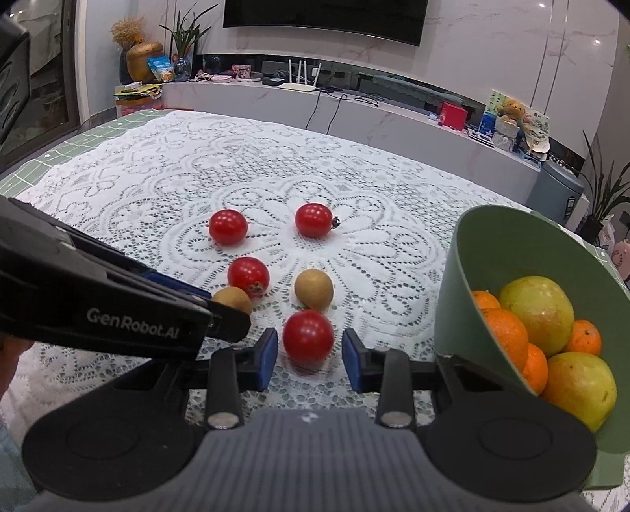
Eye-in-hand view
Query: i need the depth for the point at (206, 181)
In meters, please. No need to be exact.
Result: 0.32 meters
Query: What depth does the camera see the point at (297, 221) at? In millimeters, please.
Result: 252 millimeters
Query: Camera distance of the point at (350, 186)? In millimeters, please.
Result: 345 millimeters
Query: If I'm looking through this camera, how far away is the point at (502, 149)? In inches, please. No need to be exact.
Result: 49 inches
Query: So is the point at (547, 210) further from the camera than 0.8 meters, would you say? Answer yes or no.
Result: Yes
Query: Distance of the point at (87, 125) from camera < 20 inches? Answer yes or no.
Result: No
